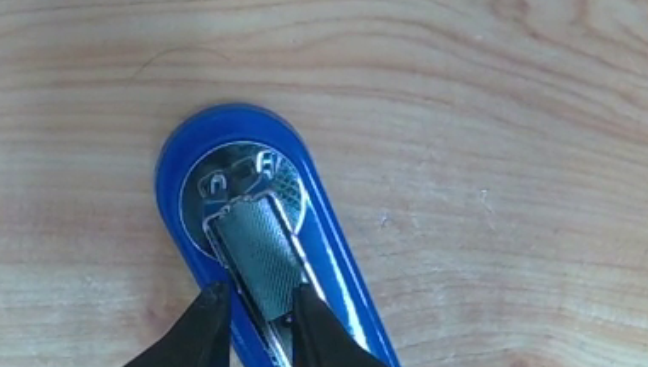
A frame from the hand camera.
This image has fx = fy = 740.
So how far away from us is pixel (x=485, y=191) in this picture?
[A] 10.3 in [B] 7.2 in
B
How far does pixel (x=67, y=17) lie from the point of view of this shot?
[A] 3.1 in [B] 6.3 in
B
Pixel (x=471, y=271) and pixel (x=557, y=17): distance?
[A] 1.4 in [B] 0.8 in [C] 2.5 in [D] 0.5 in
C
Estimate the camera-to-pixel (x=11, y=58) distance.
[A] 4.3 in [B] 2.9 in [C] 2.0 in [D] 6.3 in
D
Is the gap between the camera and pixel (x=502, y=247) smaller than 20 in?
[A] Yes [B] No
A
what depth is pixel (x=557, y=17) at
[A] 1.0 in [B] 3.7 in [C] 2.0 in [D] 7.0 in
D
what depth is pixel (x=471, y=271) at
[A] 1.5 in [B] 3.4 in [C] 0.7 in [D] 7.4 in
D
